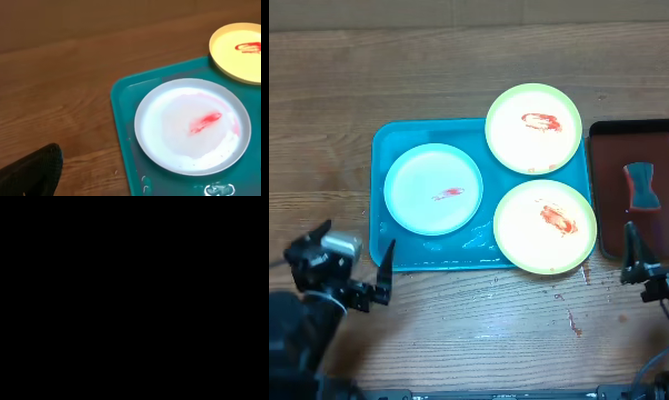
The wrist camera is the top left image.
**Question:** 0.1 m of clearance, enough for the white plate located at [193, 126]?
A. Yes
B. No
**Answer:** B. No

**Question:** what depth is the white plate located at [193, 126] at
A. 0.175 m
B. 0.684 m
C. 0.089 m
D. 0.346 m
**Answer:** D. 0.346 m

